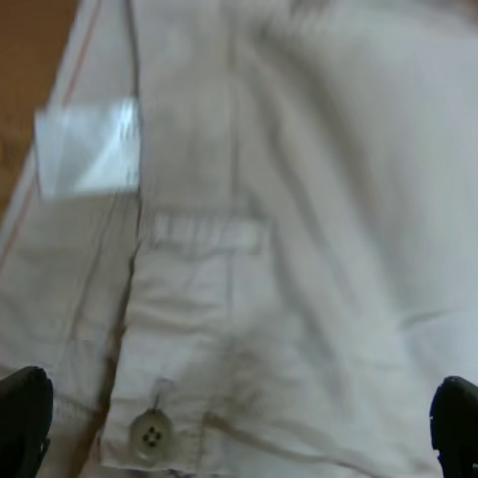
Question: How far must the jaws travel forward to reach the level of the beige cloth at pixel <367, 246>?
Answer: 0.116 m.

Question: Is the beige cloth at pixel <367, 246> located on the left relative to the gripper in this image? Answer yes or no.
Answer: no

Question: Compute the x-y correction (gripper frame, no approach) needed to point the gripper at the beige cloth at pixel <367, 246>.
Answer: Right by 0.059 m / down by 0.023 m.

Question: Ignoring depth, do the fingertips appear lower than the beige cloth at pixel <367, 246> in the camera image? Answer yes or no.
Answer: Yes.

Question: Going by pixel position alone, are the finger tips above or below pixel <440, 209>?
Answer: Below.

